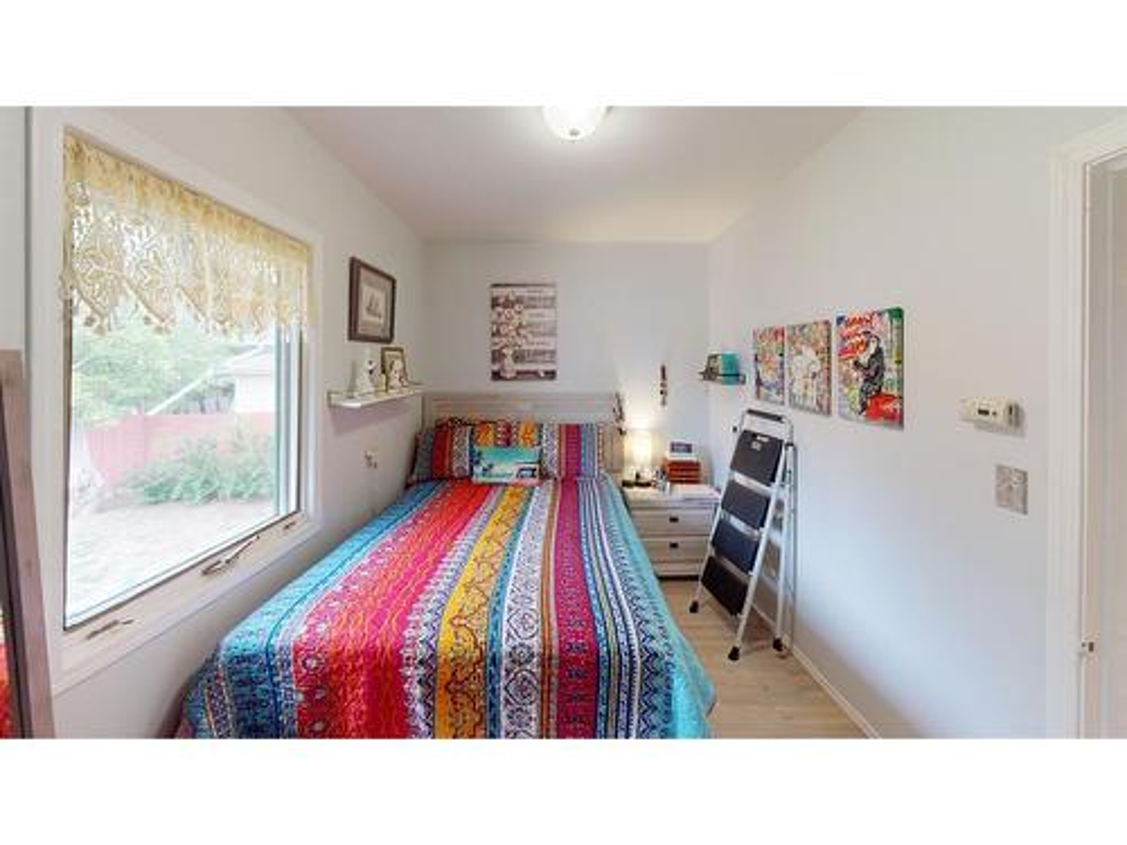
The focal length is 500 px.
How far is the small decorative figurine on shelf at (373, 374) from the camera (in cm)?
264.6
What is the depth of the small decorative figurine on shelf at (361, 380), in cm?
247.7
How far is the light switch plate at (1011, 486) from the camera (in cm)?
127.5
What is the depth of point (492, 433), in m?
3.421
